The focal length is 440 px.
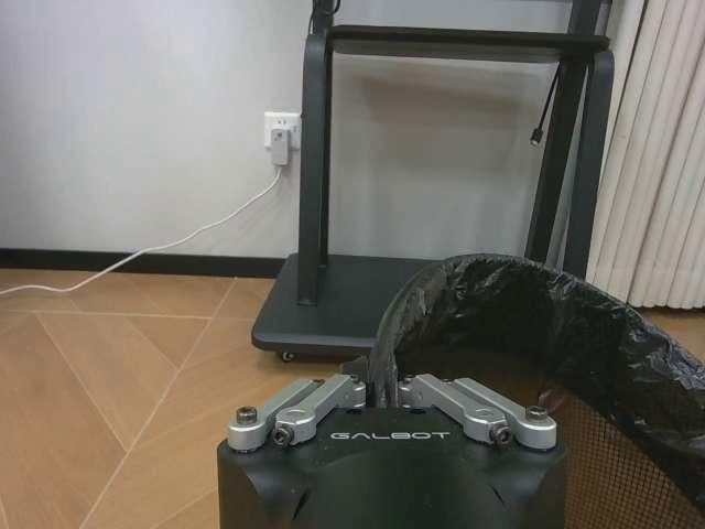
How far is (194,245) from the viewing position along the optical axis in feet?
3.838

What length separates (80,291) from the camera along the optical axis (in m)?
1.073

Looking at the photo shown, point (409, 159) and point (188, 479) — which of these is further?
point (409, 159)

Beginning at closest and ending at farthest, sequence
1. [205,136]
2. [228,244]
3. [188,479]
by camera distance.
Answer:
1. [188,479]
2. [205,136]
3. [228,244]

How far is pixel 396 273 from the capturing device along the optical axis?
1047 mm

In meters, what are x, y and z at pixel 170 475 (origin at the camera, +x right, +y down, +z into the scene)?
(-0.248, 0.275, 0.583)

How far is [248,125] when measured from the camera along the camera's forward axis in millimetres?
1050

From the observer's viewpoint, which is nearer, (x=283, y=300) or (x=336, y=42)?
(x=336, y=42)

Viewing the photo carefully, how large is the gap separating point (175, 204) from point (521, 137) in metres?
0.892

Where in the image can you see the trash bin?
(551, 331)

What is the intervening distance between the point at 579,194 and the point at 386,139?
46.5 centimetres

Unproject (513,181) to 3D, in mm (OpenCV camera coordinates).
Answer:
(408, -231, 1106)

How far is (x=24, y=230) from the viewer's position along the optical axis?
115.1 cm

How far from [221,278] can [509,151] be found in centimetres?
81.9

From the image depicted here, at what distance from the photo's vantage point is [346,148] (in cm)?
107.6

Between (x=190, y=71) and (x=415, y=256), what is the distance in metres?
0.717

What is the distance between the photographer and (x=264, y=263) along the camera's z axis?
3.879 feet

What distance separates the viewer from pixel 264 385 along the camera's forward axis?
77.1 centimetres
